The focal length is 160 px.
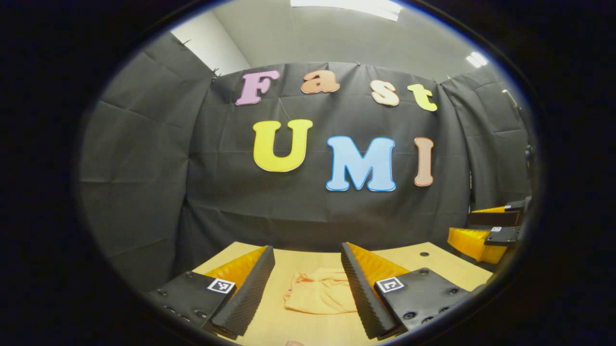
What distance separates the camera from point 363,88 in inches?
30.82

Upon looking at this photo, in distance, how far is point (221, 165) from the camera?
2.673 feet

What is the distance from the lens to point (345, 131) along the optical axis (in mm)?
778

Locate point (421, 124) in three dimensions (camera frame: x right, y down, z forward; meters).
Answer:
(0.737, -0.394, 0.748)

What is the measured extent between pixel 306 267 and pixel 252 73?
1480mm

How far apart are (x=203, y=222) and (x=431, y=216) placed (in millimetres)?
1457

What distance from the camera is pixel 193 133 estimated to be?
0.854 meters

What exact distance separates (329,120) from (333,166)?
298 mm

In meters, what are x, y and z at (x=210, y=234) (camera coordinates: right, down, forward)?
(-0.637, 0.420, 0.787)

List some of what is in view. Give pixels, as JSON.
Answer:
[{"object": "pale wooden table", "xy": [433, 261]}, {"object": "folded orange cotton shirt", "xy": [320, 295]}]

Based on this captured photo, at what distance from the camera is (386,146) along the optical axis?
29.60 inches

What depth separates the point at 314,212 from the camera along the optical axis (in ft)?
2.499

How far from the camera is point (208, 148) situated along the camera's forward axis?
0.833m

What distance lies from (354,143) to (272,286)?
831 millimetres

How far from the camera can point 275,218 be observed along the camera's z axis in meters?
0.771

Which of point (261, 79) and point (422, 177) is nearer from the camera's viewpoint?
point (422, 177)
